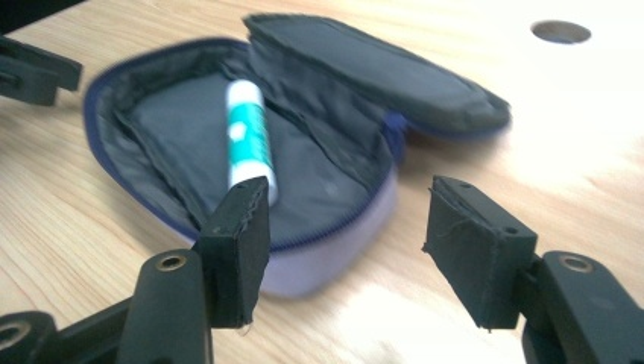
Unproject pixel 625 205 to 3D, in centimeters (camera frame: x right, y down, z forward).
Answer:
(17.0, 1.3, 18.3)

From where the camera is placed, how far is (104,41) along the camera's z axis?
364 mm

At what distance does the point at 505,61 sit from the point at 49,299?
36.1 cm

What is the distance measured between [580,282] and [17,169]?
32.6 cm

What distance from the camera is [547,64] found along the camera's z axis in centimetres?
27.4

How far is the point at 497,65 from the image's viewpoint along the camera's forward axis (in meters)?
0.28

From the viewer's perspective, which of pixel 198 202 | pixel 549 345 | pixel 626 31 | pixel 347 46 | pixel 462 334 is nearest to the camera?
pixel 549 345

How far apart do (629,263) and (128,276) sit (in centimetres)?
25.8

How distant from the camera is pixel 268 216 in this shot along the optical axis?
3.78 inches

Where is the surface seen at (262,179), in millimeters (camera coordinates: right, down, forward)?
(-18, -1, 100)

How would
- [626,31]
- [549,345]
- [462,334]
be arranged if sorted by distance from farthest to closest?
[626,31] > [462,334] > [549,345]

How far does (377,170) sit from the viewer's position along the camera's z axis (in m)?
0.20

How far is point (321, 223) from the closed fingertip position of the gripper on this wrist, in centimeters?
6.6

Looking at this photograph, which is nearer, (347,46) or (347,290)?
(347,290)

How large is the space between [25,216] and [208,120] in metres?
0.13

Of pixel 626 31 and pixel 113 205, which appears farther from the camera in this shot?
pixel 626 31

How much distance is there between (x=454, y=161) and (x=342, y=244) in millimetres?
97

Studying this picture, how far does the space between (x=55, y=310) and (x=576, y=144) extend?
1.054 feet

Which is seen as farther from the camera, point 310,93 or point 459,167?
point 310,93

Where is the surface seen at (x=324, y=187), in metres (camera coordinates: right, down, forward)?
(0.002, 0.003, 0.195)

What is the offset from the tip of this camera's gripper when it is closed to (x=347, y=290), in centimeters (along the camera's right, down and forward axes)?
(0.4, 4.5, 5.2)

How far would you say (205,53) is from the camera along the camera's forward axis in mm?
273

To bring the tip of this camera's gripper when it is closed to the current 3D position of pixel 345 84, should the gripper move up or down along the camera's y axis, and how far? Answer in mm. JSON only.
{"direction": "up", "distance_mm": 71}

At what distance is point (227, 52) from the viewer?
0.916ft

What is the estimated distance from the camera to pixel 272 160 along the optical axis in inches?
8.38

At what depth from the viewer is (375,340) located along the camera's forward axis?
0.15m

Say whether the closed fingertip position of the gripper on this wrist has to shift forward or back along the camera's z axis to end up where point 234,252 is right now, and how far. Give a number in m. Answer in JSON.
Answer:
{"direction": "back", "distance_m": 0.042}
